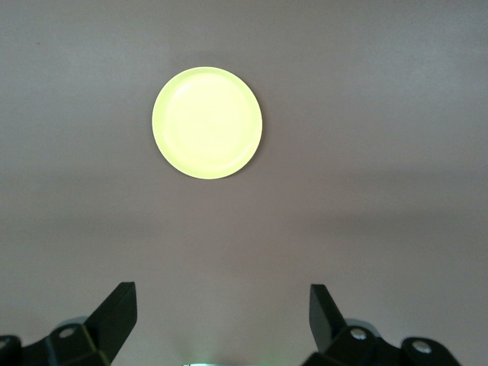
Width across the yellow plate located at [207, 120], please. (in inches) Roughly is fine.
7
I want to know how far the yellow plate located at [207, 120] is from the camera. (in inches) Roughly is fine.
20
